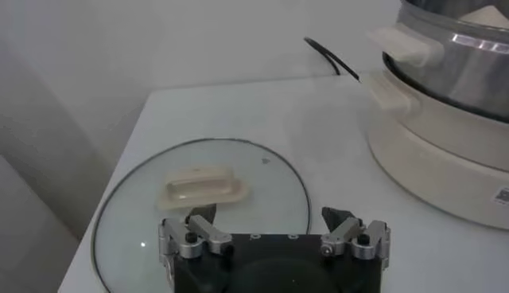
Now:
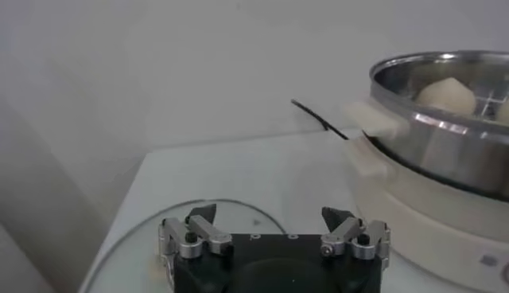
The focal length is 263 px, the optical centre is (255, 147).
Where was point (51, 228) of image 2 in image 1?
[57, 170]
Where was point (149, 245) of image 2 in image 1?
[157, 180]
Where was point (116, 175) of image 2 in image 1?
[119, 118]
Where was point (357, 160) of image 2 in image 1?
[378, 93]
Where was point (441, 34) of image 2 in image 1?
out of view
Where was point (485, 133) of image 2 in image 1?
out of view
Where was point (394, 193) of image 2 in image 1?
[415, 129]
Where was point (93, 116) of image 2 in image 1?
[91, 52]
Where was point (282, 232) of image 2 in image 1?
[292, 170]
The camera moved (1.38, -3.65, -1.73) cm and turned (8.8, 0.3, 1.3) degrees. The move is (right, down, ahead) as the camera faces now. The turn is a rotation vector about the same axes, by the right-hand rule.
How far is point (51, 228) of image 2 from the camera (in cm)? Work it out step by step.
Same point in image 1: (57, 170)
Lens distortion: small
Corrected for the turn = (57, 170) rotated by (-8.8, -0.3, -1.3) degrees = (50, 216)
Shift in y = 216 − 228 = -12 px
Pixels from centre = 216 − 147 = 69 px
Depth = (focal length × move down − pixels from centre × move ahead) / shift = (263 × (-3.65) − 69 × (-1.73)) / (-12) = (-959.95 − (-119.37)) / (-12) = -840.58 / (-12) = 70.0 cm
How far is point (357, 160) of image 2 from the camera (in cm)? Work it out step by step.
Same point in image 1: (378, 93)
Lens distortion: small
Corrected for the turn = (378, 93) rotated by (-8.8, -0.3, -1.3) degrees = (373, 132)
Shift in y = 132 − 160 = -28 px
Pixels from centre = 132 − 147 = -15 px
Depth = (focal length × move down − pixels from centre × move ahead) / shift = (263 × (-3.65) − (-15) × (-1.73)) / (-28) = (-959.95 − 25.95) / (-28) = -985.9 / (-28) = 35.2 cm
